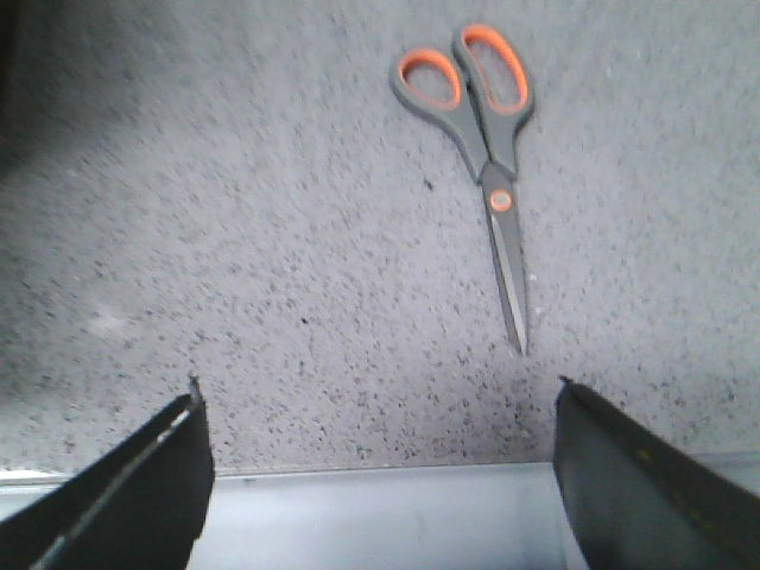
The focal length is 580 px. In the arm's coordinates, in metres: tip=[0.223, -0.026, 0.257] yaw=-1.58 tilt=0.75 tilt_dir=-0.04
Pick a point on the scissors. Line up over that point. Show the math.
Scissors: at (483, 125)
Where the gripper would land: (377, 476)
Error right in the image ≈ 0.063 m
Error up in the image ≈ 0.180 m
Image right, in the arm's axes = (cos(yaw), sin(yaw)) = (cos(-1.58), sin(-1.58)) = (-0.009, -1.000)
Image up, in the arm's axes = (-sin(yaw), cos(yaw)) = (1.000, -0.009)
Move = error right × image right + error up × image up = 0.063 × (-0.009, -1.000) + 0.180 × (1.000, -0.009) = (0.179, -0.065) m
New position = tip + move = (0.223, -0.026) + (0.179, -0.065) = (0.402, -0.091) m
Length of the move = √(0.179² + (-0.065)²) = 0.190 m
Lined up before moving (within 0.02 m)? 0.190 ≥ 0.02, so no
